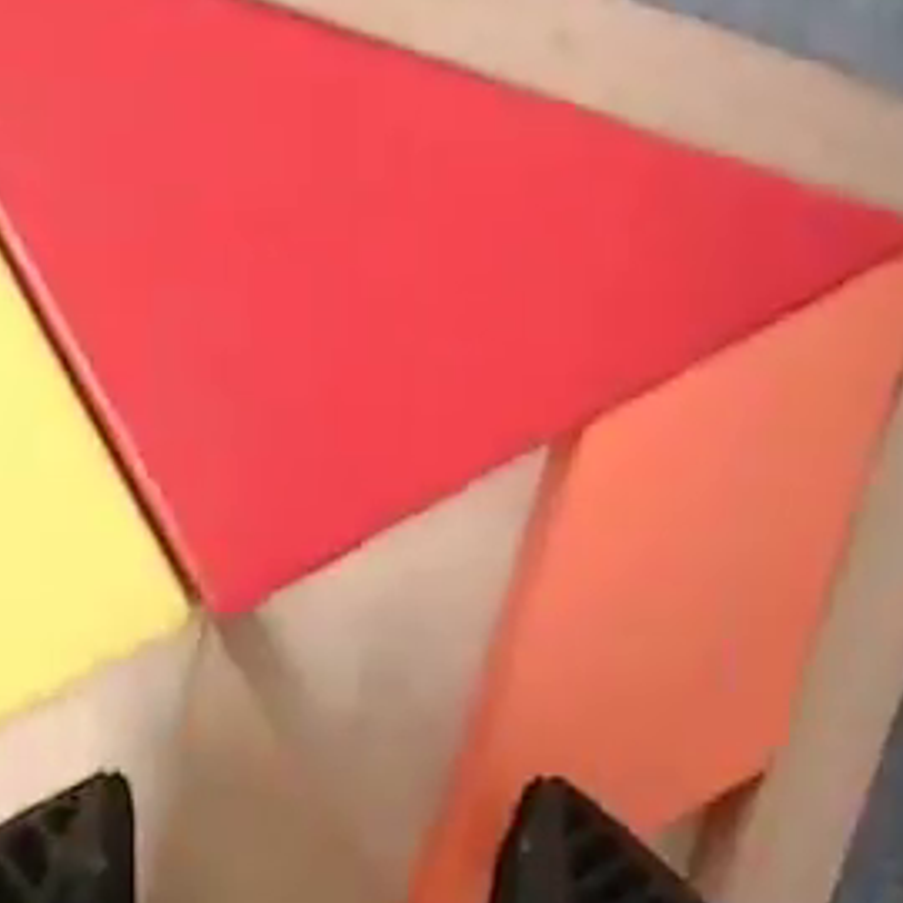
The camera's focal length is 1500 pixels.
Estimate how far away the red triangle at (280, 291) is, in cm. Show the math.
True size ≈ 4.6 cm
Edge pixels: (191, 562), (365, 38)
Apparent size = √((365 - 191)² + (562 - 38)²) = 552 px
Depth = focal length × true size / apparent size = 1500 × 4.6 / 552 = 12.5 cm
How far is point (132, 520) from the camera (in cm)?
12.8
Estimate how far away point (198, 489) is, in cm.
12.9
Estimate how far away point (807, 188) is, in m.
0.131
